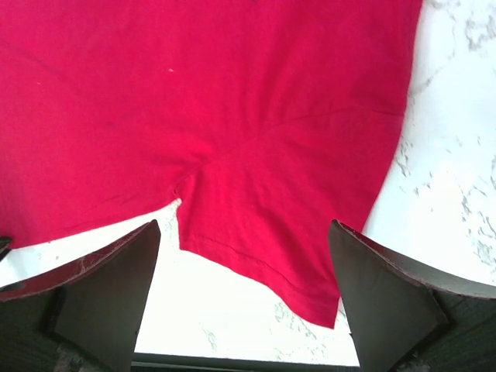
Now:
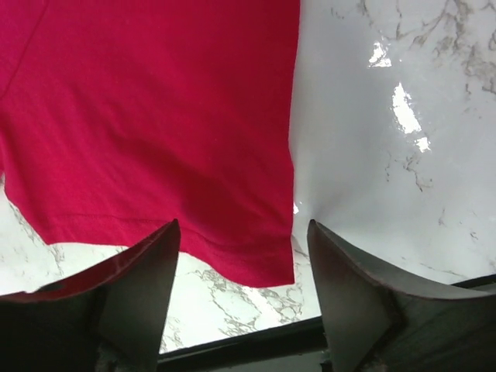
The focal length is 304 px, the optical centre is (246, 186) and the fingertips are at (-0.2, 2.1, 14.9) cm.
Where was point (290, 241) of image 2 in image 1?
[338, 302]
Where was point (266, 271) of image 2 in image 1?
[319, 315]
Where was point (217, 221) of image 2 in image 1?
[299, 272]
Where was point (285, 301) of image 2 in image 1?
[319, 345]
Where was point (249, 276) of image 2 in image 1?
[306, 314]
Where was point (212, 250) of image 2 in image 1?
[289, 290]
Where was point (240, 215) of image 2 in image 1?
[314, 274]
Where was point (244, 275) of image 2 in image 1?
[303, 313]
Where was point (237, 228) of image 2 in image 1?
[309, 281]
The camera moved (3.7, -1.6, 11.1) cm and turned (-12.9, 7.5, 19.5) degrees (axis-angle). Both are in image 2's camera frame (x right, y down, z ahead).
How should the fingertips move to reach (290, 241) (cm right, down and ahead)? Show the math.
In image 1: (338, 302)
Lens distortion: small
With the camera's turn undone = (338, 302) rotated by (12.9, -7.5, -19.5) degrees = (313, 200)
Shift in y = 200 - 241 = -41 px
Pixels from centre = 200 - 186 = 14 px
Depth = (focal length * move down - pixels from centre * move ahead) / shift = (304 * (-1.6) - 14 * 11.1) / (-41) = (-486.4 - 155.4) / (-41) = -641.8 / (-41) = 15.7 cm
Right of the camera = (x - centre x) * depth / focal length = (290 - 246) * 15.7 / 304 = 2.3 cm
Down from the camera = (y - centre y) * depth / focal length = (241 - 186) * 15.7 / 304 = 2.8 cm
Offset = (right, down, depth) - fingertips = (2.3, 2.8, 15.7) - (-0.2, 2.1, 14.9) = (2.5, 0.7, 0.8) cm
Between the fingers? maybe
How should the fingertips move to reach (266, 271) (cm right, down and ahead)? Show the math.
In image 1: (319, 315)
Lens distortion: small
With the camera's turn undone = (319, 315) rotated by (12.9, -7.5, -19.5) degrees = (300, 217)
Shift in y = 217 - 271 = -54 px
Pixels from centre = 217 - 186 = 31 px
Depth = (focal length * move down - pixels from centre * move ahead) / shift = (304 * (-1.6) - 31 * 11.1) / (-54) = (-486.4 - 344.1) / (-54) = -830.5 / (-54) = 15.4 cm
Right of the camera = (x - centre x) * depth / focal length = (266 - 246) * 15.4 / 304 = 1.0 cm
Down from the camera = (y - centre y) * depth / focal length = (271 - 186) * 15.4 / 304 = 4.3 cm
Offset = (right, down, depth) - fingertips = (1.0, 4.3, 15.4) - (-0.2, 2.1, 14.9) = (1.2, 2.2, 0.5) cm
Between the fingers? no
